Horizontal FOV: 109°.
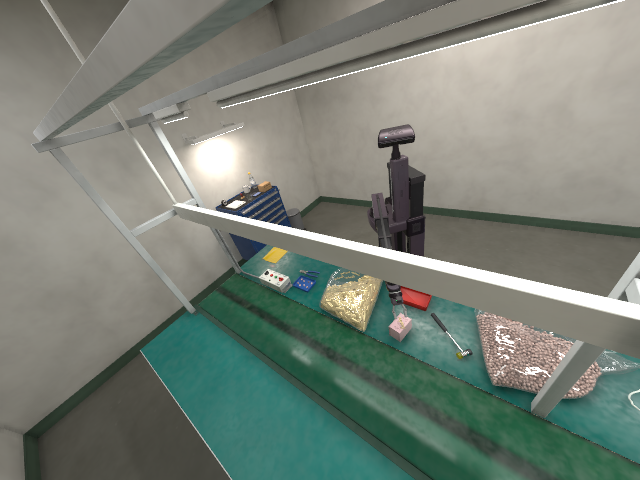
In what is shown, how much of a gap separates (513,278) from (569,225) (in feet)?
10.130

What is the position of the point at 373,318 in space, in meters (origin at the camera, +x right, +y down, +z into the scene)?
(0.319, 0.469, 1.376)

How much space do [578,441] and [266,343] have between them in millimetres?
1372

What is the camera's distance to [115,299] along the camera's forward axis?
2275 mm

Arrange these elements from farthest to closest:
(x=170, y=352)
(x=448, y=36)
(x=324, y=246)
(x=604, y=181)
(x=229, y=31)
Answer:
(x=229, y=31) → (x=604, y=181) → (x=170, y=352) → (x=324, y=246) → (x=448, y=36)

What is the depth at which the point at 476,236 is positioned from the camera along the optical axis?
9.219 ft

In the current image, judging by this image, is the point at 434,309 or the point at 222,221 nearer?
the point at 222,221

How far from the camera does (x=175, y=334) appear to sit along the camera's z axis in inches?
64.06

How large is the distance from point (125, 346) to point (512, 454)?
317.9 centimetres

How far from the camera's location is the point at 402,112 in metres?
2.850

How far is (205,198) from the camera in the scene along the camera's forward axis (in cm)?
278.1

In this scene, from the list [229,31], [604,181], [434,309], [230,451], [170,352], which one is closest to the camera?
[230,451]

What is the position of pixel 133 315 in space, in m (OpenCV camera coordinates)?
(-1.960, 0.793, 2.421)

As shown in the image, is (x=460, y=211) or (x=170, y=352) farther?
(x=460, y=211)

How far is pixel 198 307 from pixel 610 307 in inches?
81.18

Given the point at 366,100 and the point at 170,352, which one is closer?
the point at 170,352

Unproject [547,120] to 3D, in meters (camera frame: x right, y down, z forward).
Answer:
(2.153, -1.131, 2.180)

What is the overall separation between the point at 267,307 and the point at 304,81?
1394 mm

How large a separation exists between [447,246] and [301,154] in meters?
2.657

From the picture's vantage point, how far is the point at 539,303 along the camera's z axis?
0.472 meters

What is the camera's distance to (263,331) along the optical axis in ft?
4.860

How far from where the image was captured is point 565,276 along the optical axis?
2127 millimetres

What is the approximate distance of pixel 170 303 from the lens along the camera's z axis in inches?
105.98
